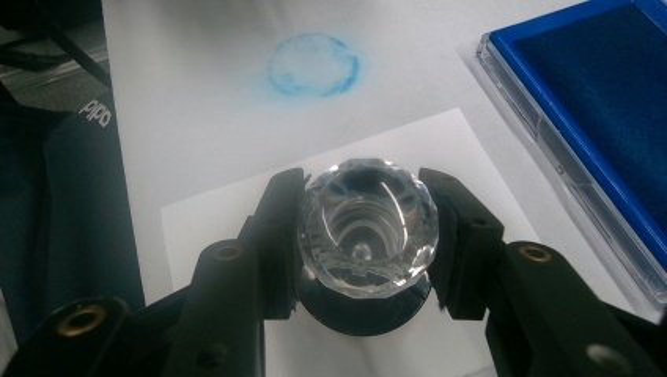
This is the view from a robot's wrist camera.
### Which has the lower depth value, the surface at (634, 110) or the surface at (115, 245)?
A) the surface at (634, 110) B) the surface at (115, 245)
A) the surface at (634, 110)

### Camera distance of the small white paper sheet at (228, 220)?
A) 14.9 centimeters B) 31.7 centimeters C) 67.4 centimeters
A) 14.9 centimeters

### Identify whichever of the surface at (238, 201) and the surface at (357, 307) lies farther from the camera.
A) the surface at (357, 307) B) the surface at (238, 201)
B) the surface at (238, 201)

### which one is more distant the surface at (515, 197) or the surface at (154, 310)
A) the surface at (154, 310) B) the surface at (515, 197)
B) the surface at (515, 197)

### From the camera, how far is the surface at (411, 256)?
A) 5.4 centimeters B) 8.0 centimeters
B) 8.0 centimeters

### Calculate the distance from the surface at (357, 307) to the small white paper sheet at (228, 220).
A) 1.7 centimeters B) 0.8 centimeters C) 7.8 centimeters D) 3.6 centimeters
C) 7.8 centimeters

